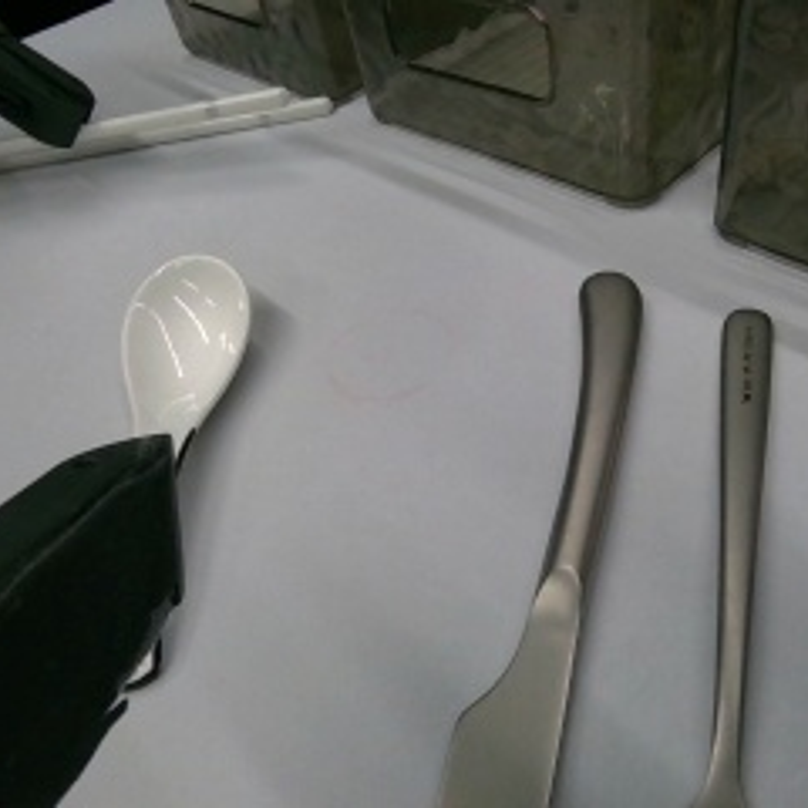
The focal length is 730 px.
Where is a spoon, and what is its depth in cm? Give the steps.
Location: (190, 311)
Edges: (132, 422), (227, 263)
Span in the image = √((227 - 132)² + (422 - 263)²) = 185 px
Physical span ≈ 5.7 cm
Depth = focal length · physical span / span in the image = 730 · 5.7 / 185 = 22.5 cm
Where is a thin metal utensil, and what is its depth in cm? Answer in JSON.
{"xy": [749, 324], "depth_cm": 20.3}
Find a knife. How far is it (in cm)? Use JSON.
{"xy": [499, 765], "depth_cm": 14.0}
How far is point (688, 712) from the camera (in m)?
0.141
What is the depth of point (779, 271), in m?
0.219
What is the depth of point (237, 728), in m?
0.154
